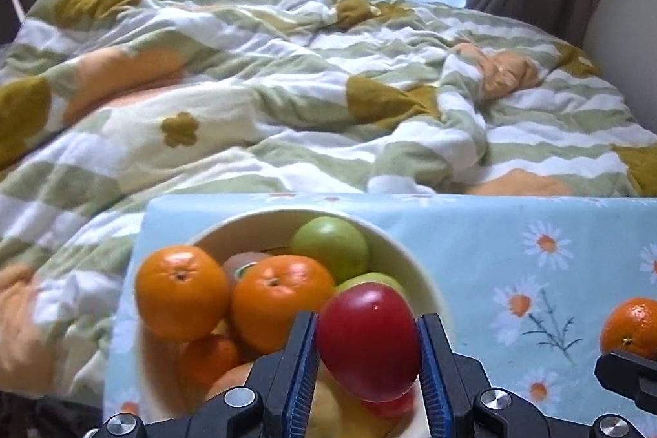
If you index the photo as a matrix with rows counted from the top, does the small red tomato @ [365, 335] sit in a later row than the green apple @ [326, 239]? -> yes
Suppose someone at the camera is told the orange @ [179, 285] is leftward of the small red tomato @ [365, 335]. Were they told the truth? -> yes
To make 'the small red tomato @ [365, 335] is ___ the camera than the orange @ [179, 285]' true, which would you put in the blank, farther from or closer to? -> closer to
Sweeping a vertical line from the image's left edge toward its right, would it reach the small red tomato @ [365, 335] before the orange @ [179, 285]? -> no
